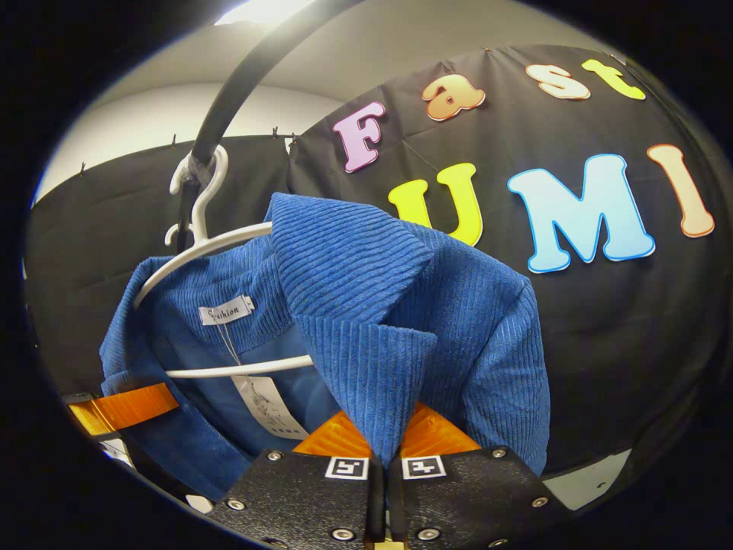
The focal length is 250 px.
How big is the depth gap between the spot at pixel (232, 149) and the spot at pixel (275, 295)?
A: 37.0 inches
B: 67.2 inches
A: 37.0 inches
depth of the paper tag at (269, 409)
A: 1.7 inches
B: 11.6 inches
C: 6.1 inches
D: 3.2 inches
C: 6.1 inches
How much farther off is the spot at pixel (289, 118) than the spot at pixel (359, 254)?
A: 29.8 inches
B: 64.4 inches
B: 64.4 inches
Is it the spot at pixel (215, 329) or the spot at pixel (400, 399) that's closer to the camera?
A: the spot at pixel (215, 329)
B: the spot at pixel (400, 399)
B: the spot at pixel (400, 399)
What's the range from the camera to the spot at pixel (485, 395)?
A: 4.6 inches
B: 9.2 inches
A: 4.6 inches
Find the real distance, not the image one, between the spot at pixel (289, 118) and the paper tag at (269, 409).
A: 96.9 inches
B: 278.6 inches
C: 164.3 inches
A: 96.9 inches
